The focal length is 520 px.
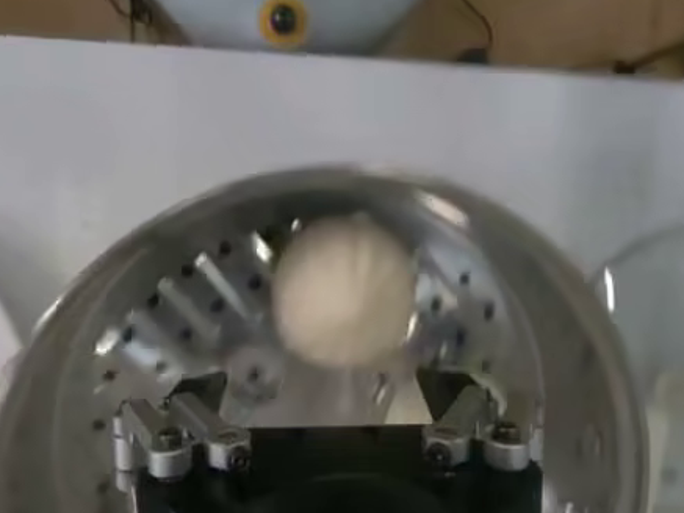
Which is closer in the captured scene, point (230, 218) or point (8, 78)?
point (230, 218)

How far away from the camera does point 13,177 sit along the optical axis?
1.234 feet

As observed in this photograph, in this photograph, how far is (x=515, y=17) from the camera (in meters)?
1.238

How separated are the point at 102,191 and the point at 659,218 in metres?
0.487

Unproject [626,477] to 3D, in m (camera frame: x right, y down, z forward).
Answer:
(0.134, 0.104, 0.246)

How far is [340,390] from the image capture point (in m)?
0.290

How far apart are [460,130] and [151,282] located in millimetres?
296

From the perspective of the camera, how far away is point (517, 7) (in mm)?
1236

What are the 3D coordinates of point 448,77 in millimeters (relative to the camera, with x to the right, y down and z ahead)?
(88, -148, 438)

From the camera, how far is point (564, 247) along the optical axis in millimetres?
476

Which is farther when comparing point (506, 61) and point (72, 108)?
point (506, 61)

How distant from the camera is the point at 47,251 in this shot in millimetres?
387

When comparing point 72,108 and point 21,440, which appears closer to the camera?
point 21,440

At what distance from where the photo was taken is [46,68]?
0.373 metres

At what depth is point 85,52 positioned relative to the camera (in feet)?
1.240

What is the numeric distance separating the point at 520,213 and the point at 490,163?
5.2 cm

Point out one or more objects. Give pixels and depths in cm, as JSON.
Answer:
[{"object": "steamer", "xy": [542, 351], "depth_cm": 29.1}, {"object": "bun", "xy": [342, 291], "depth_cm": 23.6}]

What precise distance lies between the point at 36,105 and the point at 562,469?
42.9cm
